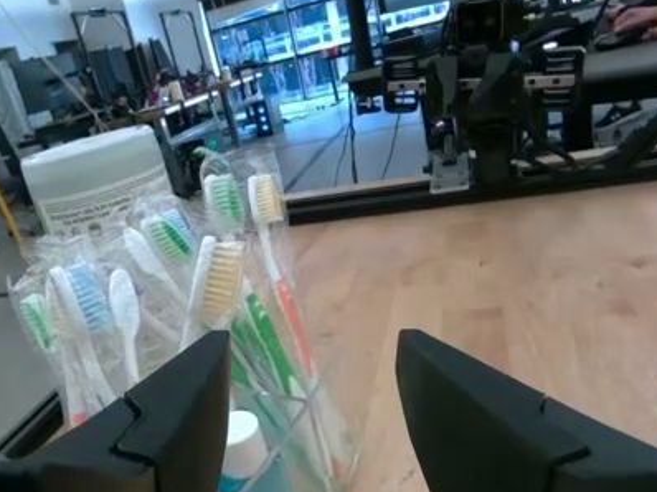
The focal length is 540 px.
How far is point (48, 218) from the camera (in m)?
0.40
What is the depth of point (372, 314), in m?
0.49
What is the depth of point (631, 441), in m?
0.06
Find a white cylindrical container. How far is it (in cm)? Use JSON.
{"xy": [89, 175], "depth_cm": 38.0}
